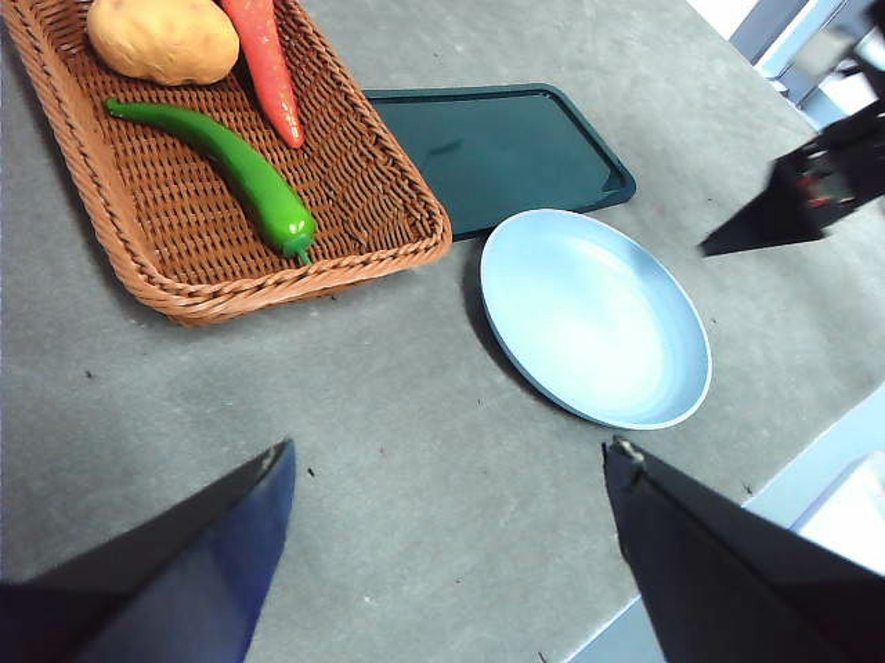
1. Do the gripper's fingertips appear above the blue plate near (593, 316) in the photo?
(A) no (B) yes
A
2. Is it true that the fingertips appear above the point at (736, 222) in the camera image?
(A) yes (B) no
B
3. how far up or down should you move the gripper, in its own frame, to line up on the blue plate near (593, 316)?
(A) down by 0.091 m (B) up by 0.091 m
A
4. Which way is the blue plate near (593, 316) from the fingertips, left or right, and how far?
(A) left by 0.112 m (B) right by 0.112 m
B
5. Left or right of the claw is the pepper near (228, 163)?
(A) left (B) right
A
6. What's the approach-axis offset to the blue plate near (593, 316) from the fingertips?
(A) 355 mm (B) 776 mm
A
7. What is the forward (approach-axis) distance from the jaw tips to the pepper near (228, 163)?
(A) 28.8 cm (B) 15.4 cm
A
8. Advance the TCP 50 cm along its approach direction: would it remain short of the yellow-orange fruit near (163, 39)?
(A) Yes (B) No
B
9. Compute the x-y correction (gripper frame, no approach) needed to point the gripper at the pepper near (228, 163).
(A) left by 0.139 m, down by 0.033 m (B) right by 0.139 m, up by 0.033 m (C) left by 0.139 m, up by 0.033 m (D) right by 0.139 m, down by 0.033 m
C
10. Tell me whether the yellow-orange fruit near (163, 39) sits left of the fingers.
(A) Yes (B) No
A
